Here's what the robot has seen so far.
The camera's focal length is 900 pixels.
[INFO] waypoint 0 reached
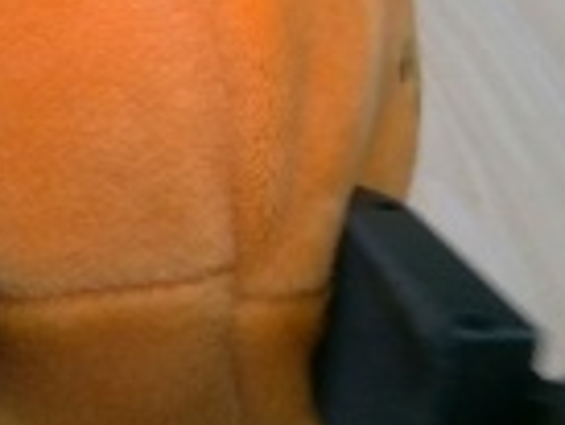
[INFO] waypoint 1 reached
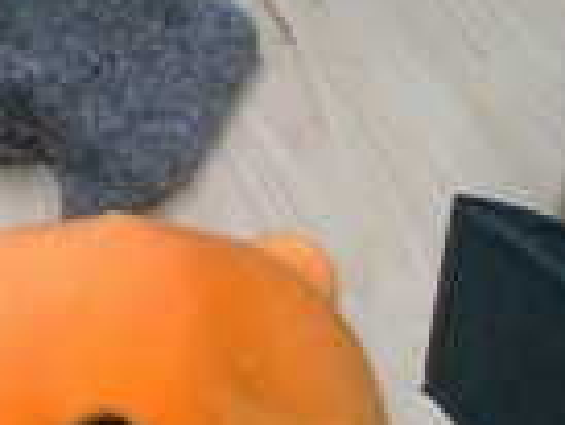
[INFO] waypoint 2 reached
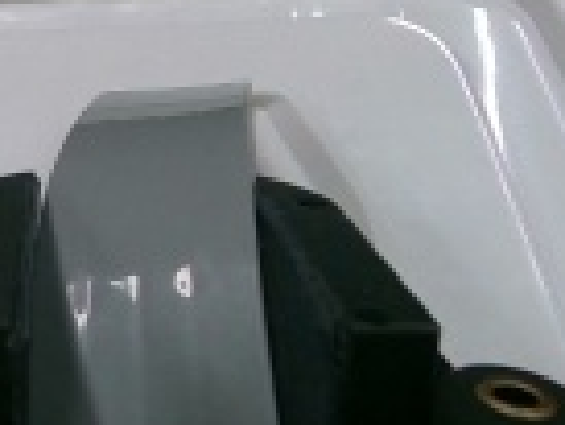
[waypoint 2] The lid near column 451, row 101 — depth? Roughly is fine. 18cm.
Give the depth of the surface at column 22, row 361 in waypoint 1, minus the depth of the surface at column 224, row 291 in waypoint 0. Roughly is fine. 9cm.
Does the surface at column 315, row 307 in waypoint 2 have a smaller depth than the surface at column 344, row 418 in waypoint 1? Yes.
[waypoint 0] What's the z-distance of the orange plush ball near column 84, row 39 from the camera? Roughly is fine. 7cm.
